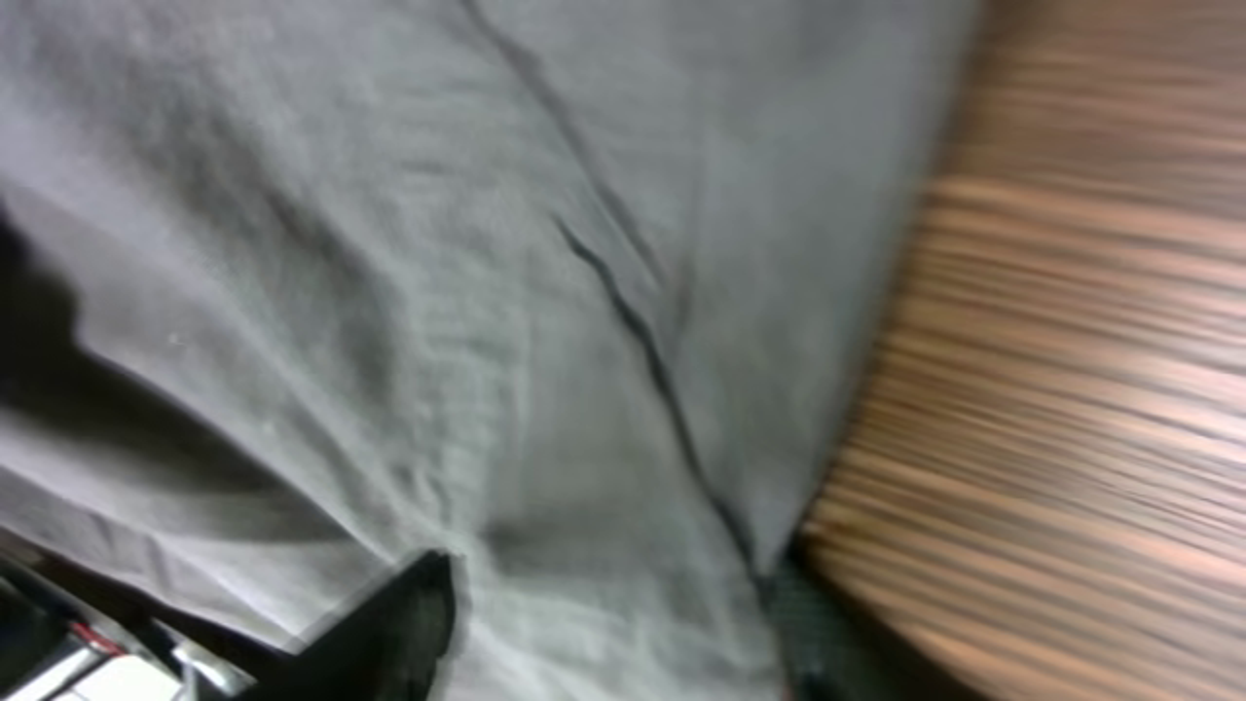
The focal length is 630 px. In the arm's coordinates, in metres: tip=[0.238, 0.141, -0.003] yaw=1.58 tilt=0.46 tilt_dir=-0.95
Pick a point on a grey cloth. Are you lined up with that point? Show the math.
Grey cloth: at (448, 279)
Where the gripper would land: (638, 531)
Offset right in the image ≈ -0.031 m
Offset up in the image ≈ 0.038 m
Image right, in the arm's axes = (cos(yaw), sin(yaw)) = (cos(1.58), sin(1.58)) = (-0.009, 1.000)
Image up, in the arm's axes = (-sin(yaw), cos(yaw)) = (-1.000, -0.009)
Move = offset right × image right + offset up × image up = -0.031 × (-0.009, 1.000) + 0.038 × (-1.000, -0.009) = (-0.038, -0.031) m
Target = tip + move = (0.238, 0.141) + (-0.038, -0.031) = (0.200, 0.110) m
Length of the move = √((-0.038)² + (-0.031)²) = 0.049 m
Lined up (within 0.02 m)? 0.049 ≥ 0.02, so no
